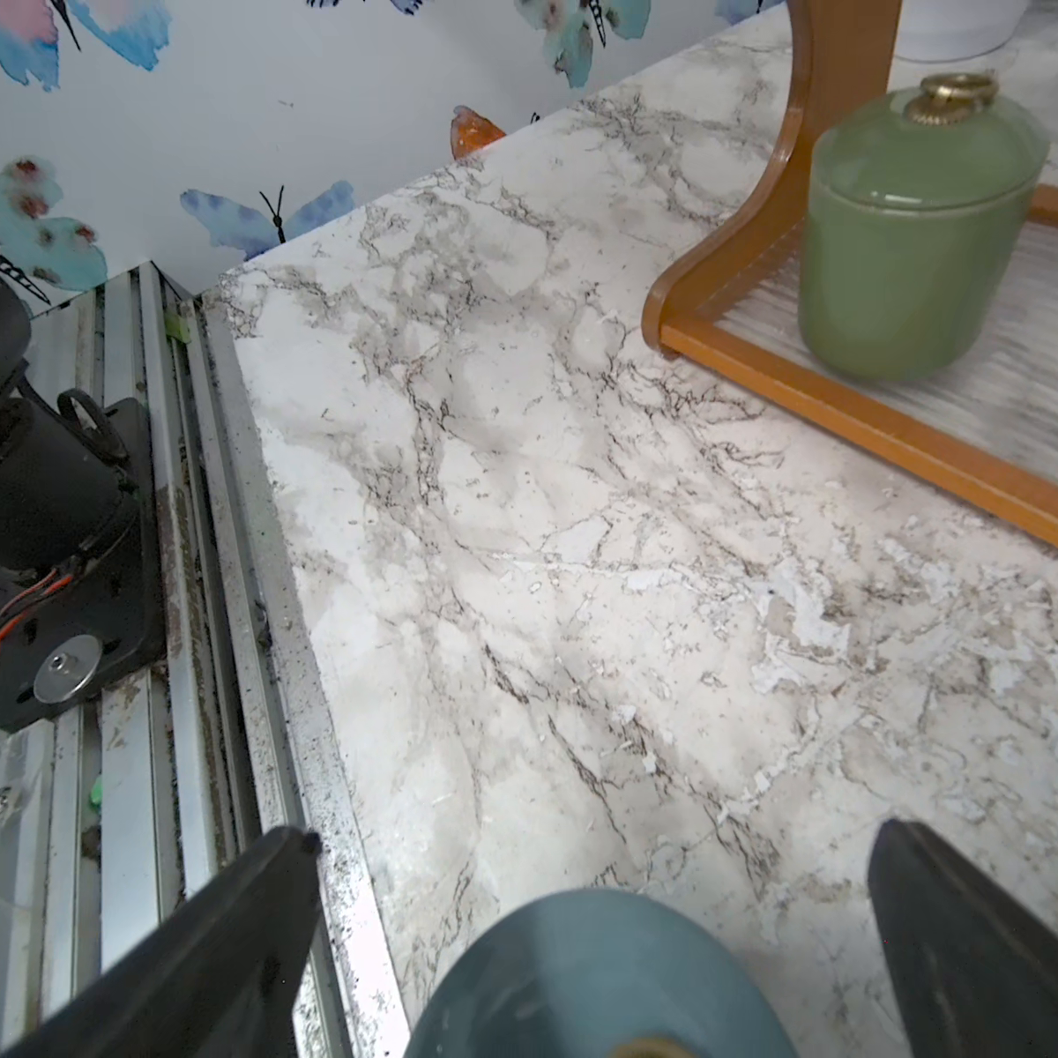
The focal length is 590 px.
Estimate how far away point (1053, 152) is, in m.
0.348
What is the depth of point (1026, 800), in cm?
17.3
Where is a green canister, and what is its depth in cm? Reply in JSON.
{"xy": [925, 170], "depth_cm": 19.1}
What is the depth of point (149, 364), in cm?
40.4
